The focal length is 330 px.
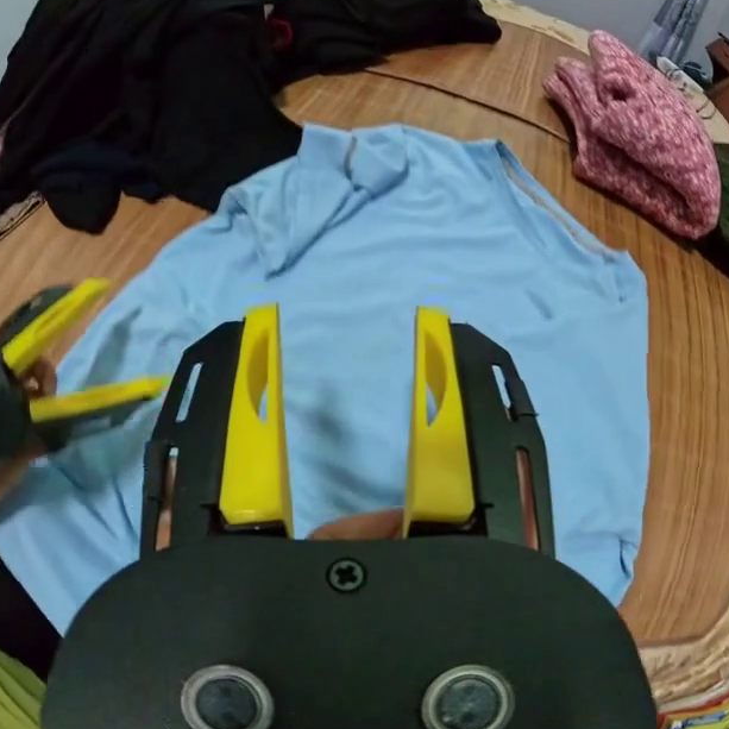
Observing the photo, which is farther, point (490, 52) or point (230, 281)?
point (490, 52)

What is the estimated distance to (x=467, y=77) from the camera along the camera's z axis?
473mm

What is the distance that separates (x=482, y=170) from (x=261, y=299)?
1.145 ft

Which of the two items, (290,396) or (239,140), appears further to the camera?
(239,140)

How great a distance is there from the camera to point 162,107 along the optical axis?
0.325m

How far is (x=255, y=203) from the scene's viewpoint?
14.00 inches

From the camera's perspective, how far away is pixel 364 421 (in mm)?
314

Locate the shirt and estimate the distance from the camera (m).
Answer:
(85, 345), 0.312 m

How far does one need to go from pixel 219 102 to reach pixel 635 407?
670mm

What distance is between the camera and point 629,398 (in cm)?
30.7

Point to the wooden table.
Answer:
[709, 410]

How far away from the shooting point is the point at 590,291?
352 millimetres

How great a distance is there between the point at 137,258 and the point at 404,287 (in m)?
0.348

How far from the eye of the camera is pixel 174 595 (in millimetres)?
43

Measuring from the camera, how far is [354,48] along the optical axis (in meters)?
0.431

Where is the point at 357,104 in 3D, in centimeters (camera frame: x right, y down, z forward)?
(-0.9, -43.2, 44.2)

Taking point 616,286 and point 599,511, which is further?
point 616,286

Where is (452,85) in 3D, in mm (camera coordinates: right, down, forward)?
(172, -514, 462)

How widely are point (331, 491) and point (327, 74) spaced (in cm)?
67.9
